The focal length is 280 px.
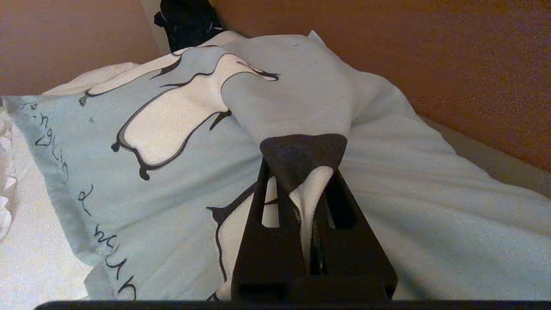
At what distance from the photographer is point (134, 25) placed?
1.712 metres

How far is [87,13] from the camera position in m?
1.573

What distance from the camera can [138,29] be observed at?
173.4cm

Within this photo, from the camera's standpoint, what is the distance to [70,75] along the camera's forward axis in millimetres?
1660

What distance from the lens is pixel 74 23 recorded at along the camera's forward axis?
1.563m

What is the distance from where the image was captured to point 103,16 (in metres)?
1.616
